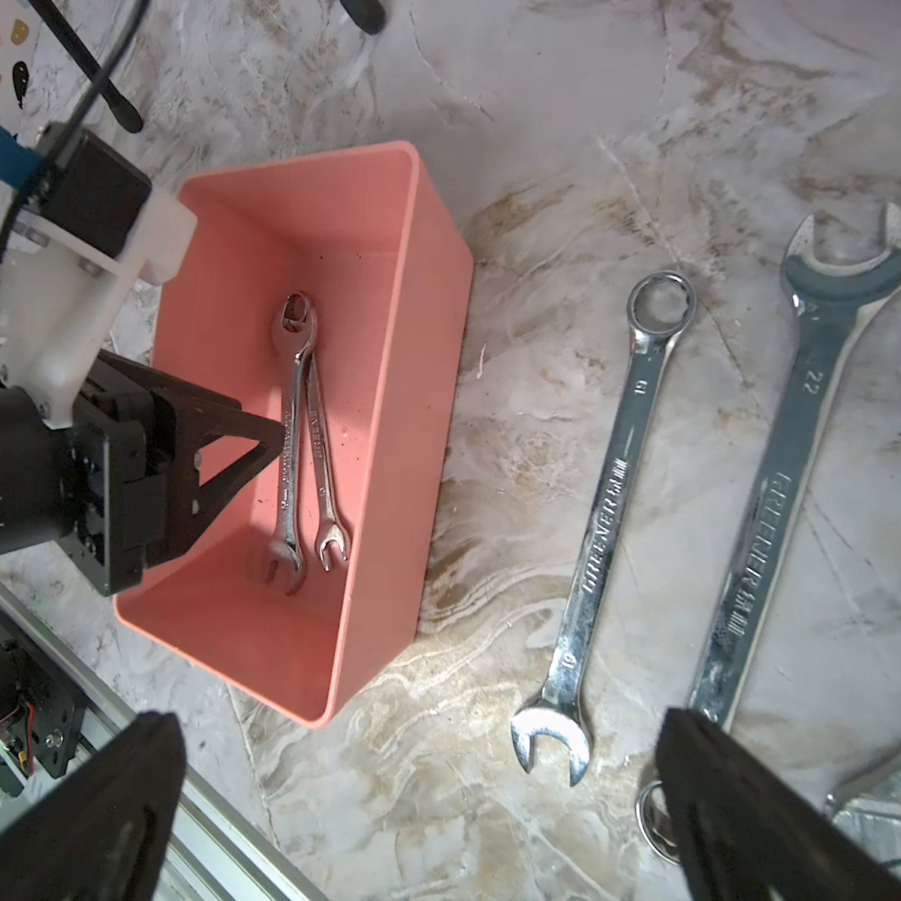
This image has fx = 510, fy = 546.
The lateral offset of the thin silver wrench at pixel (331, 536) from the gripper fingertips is 58 mm to the left.
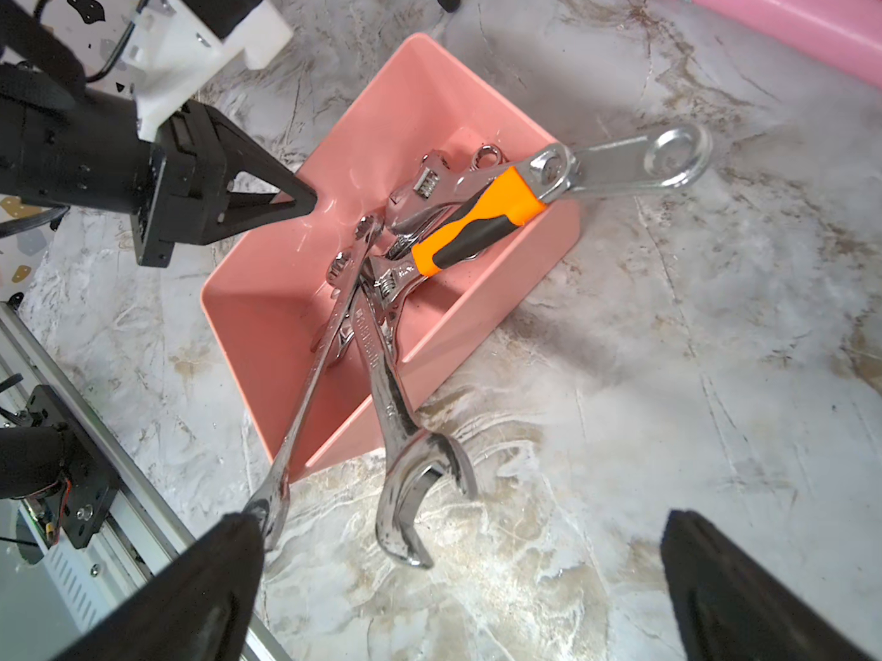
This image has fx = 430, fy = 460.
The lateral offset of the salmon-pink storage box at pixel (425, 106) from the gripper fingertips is 32 mm to the left.
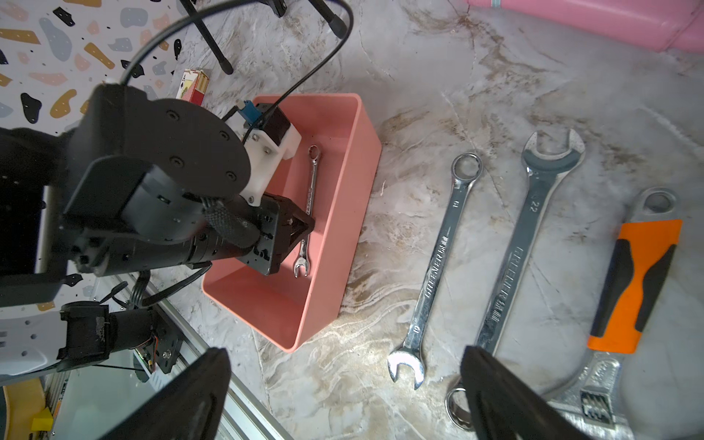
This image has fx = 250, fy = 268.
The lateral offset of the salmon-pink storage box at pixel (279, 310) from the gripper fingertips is 83 mm to the left.
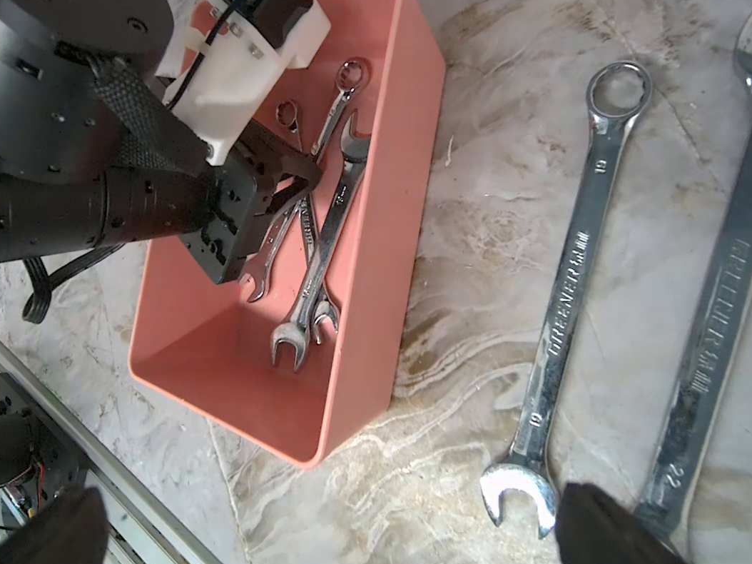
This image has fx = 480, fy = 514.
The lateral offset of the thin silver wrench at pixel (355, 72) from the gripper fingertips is 12 mm to the right.
